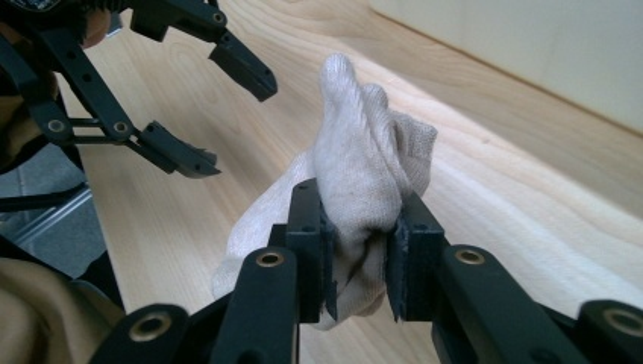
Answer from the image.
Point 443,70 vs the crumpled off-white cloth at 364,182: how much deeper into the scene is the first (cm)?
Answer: 14.9
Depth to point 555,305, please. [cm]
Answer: 14.5
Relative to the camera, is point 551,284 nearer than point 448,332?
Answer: Nope.
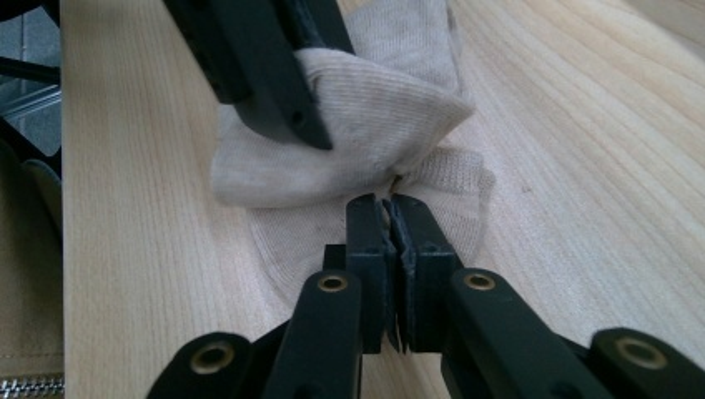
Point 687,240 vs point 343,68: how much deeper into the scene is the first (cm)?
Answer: 3.2
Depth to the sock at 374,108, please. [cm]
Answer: 7.5
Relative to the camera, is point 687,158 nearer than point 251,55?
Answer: Nope.
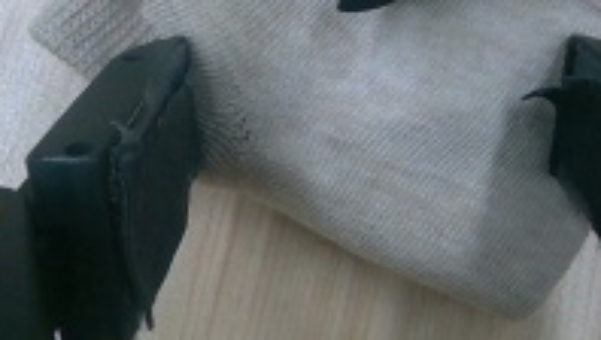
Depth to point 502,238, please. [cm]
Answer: 9.3
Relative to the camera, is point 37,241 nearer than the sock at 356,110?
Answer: Yep.
